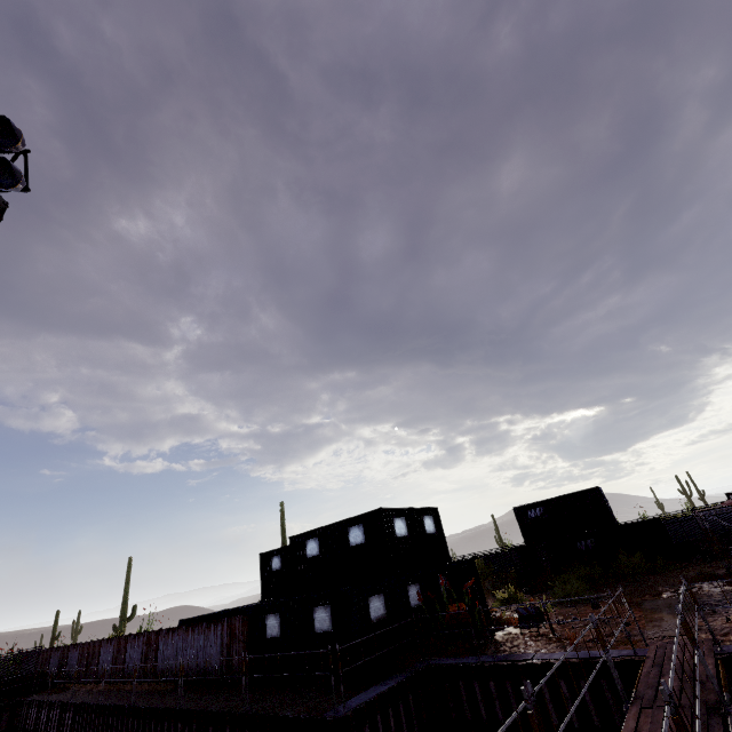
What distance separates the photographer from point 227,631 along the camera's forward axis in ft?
52.6

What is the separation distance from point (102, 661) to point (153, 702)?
1180 centimetres

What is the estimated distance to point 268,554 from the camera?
22938 millimetres

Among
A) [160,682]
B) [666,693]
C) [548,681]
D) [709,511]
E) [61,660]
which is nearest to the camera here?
[666,693]

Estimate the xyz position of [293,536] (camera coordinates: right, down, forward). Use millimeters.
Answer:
(-3668, 8636, 18484)

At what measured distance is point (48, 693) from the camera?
840 inches

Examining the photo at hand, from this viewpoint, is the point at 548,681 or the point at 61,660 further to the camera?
the point at 61,660

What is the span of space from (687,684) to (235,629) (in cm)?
1563

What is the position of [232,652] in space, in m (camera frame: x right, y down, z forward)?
(-5.64, 12.13, 15.50)

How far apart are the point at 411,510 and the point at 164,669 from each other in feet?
48.7

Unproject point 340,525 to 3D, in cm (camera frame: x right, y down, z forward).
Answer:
(-118, 731, 1677)

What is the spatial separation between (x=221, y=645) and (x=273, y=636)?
3.70 metres

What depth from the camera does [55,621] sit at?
37688 mm

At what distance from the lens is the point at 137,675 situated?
64.6 ft

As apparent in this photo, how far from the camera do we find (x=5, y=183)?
6.83 m

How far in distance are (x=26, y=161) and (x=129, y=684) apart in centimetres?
2600

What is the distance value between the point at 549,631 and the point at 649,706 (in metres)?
7.41

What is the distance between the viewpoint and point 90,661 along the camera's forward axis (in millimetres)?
23734

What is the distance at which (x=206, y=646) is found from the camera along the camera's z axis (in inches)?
656

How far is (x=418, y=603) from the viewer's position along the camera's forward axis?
1488 cm

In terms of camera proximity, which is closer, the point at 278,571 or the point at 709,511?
the point at 709,511

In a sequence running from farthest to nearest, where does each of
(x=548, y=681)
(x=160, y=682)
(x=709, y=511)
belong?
(x=160, y=682)
(x=709, y=511)
(x=548, y=681)

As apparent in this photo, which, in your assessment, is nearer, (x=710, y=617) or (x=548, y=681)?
(x=548, y=681)
